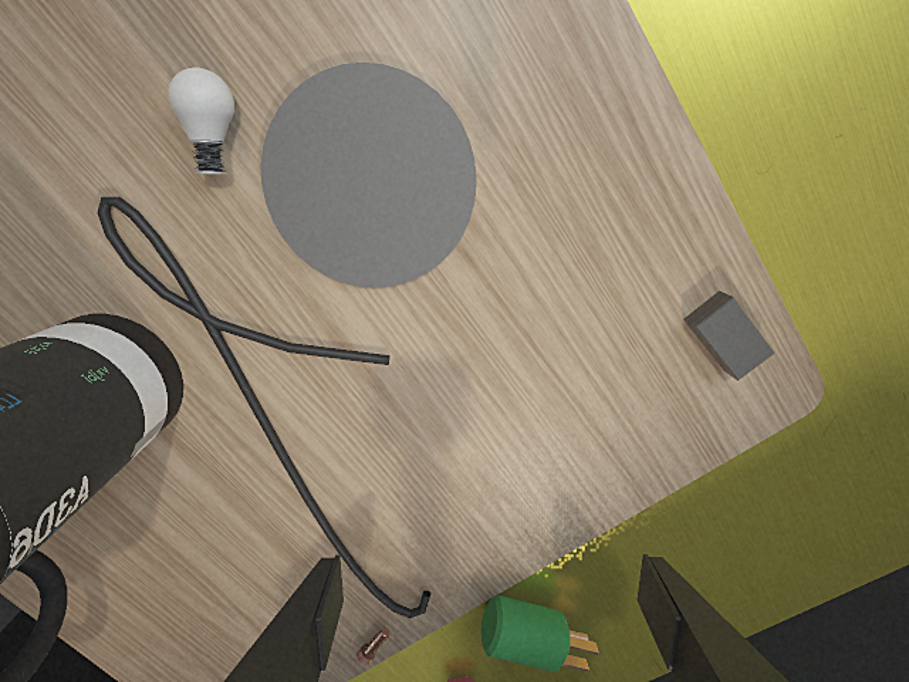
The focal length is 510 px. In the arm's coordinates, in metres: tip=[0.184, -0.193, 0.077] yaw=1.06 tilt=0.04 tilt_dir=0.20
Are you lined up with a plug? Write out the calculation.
Plug: at (531, 635)
Where the gripper would land: (467, 398)
Offset right in the image ≈ 0.032 m
Offset up in the image ≈ -0.123 m
Image right, in the arm's axes = (cos(yaw), sin(yaw)) = (cos(1.06), sin(1.06)) = (0.489, 0.872)
Image up, in the arm's axes = (-sin(yaw), cos(yaw)) = (-0.872, 0.489)
Move = offset right × image right + offset up × image up = 0.032 × (0.489, 0.872) + (-0.123) × (-0.872, 0.489) = (0.123, -0.032) m
Goal = tip + move = (0.184, -0.193) + (0.123, -0.032) = (0.307, -0.225) m
Length of the move = √(0.123² + (-0.032)²) = 0.127 m
Lined up (within 0.02 m)? 0.127 ≥ 0.02, so no
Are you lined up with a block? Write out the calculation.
Block: at (729, 336)
Where the gripper would land: (467, 398)
Offset right in the image ≈ 0.115 m
Offset up in the image ≈ 0.034 m
Image right, in the arm's axes = (cos(yaw), sin(yaw)) = (cos(1.06), sin(1.06)) = (0.489, 0.872)
Image up, in the arm's axes = (-sin(yaw), cos(yaw)) = (-0.872, 0.489)
Move = offset right × image right + offset up × image up = 0.115 × (0.489, 0.872) + 0.034 × (-0.872, 0.489) = (0.027, 0.117) m
Goal = tip + move = (0.184, -0.193) + (0.027, 0.117) = (0.211, -0.076) m
Length of the move = √(0.027² + 0.117²) = 0.120 m
Lined up (within 0.02 m)? 0.120 ≥ 0.02, so no
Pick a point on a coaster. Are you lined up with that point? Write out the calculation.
Coaster: at (368, 175)
Where the gripper would land: (467, 398)
Offset right in the image ≈ -0.041 m
Offset up in the image ≈ 0.102 m
Image right, in the arm's axes = (cos(yaw), sin(yaw)) = (cos(1.06), sin(1.06)) = (0.489, 0.872)
Image up, in the arm's axes = (-sin(yaw), cos(yaw)) = (-0.872, 0.489)
Move = offset right × image right + offset up × image up = -0.041 × (0.489, 0.872) + 0.102 × (-0.872, 0.489) = (-0.109, 0.014) m
Goal = tip + move = (0.184, -0.193) + (-0.109, 0.014) = (0.075, -0.179) m
Length of the move = √((-0.109)² + 0.014²) = 0.110 m
Lined up (within 0.02 m)? 0.110 ≥ 0.02, so no
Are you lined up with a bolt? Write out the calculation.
Bolt: at (372, 647)
Where the gripper would land: (467, 398)
Offset right in the image ≈ -0.053 m
Offset up in the image ≈ -0.149 m
Image right, in the arm's axes = (cos(yaw), sin(yaw)) = (cos(1.06), sin(1.06)) = (0.489, 0.872)
Image up, in the arm's axes = (-sin(yaw), cos(yaw)) = (-0.872, 0.489)
Move = offset right × image right + offset up × image up = -0.053 × (0.489, 0.872) + (-0.149) × (-0.872, 0.489) = (0.104, -0.119) m
Goal = tip + move = (0.184, -0.193) + (0.104, -0.119) = (0.288, -0.312) m
Length of the move = √(0.104² + (-0.119)²) = 0.158 m
Lined up (within 0.02 m)? 0.158 ≥ 0.02, so no
